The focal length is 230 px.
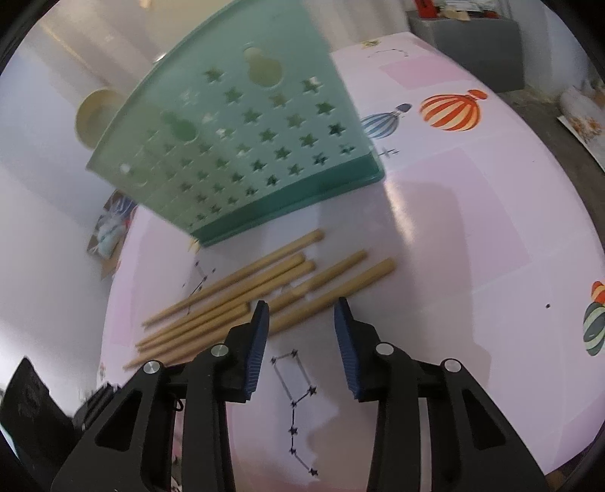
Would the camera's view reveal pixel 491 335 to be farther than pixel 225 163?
No

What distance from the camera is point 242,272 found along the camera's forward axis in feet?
0.56

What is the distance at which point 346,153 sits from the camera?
0.13 metres

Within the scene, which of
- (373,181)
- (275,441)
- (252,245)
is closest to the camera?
(275,441)

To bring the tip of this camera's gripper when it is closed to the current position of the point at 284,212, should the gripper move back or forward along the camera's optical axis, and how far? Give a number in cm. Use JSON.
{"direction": "forward", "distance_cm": 4.8}

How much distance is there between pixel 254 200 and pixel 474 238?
14.8cm

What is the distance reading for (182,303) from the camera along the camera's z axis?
0.20 m

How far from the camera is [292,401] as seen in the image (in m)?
0.11

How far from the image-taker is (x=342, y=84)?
0.308 ft

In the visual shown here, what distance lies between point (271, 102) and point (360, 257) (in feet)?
0.33

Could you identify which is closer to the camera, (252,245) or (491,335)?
(491,335)

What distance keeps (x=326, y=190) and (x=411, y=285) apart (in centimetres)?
8.7

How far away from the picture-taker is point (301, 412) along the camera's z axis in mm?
109

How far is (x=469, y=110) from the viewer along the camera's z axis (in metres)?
0.14

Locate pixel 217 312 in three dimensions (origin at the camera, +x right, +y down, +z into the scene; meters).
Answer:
(-0.065, 0.049, 0.169)

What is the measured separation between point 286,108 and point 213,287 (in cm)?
14.7

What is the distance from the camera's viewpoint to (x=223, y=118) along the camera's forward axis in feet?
0.34

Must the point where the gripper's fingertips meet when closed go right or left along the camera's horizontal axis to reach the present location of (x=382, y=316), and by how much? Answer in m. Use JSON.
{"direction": "right", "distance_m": 0.042}

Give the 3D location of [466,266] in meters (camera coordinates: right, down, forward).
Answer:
(0.088, 0.009, 0.100)

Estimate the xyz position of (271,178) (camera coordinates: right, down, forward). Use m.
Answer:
(-0.019, -0.047, 0.148)

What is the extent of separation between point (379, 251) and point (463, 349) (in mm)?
74

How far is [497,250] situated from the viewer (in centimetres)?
9.3

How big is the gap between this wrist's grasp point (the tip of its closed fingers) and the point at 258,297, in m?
0.04

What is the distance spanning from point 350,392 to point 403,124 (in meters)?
0.20

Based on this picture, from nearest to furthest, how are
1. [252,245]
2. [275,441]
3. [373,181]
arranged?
1. [275,441]
2. [373,181]
3. [252,245]

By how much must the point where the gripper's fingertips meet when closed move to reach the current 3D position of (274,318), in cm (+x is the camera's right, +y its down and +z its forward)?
(-1.8, 0.8, 1.6)

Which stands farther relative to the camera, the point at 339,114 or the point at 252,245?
the point at 252,245
